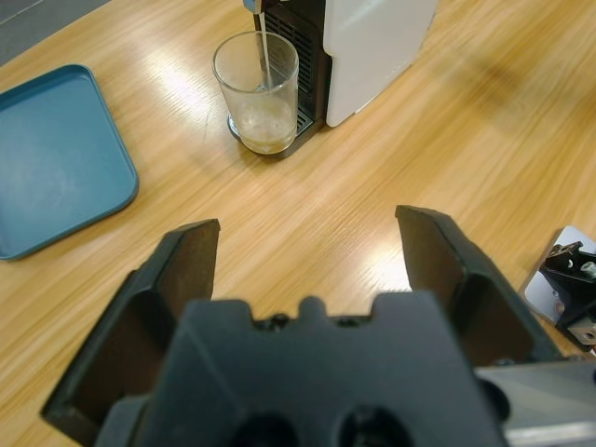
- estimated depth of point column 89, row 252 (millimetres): 284
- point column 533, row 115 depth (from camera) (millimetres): 356
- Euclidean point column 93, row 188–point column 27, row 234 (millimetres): 81
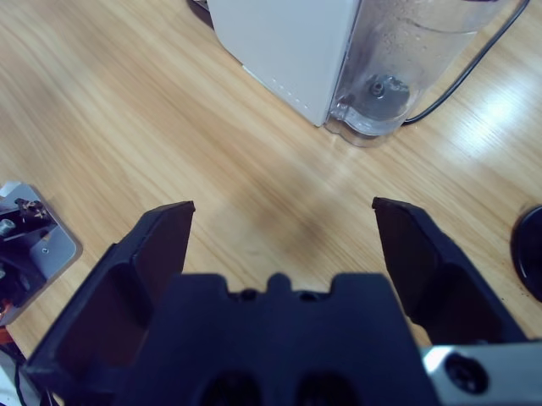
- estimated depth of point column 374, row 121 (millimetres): 242
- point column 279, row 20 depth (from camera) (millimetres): 205
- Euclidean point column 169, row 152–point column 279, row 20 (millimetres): 170
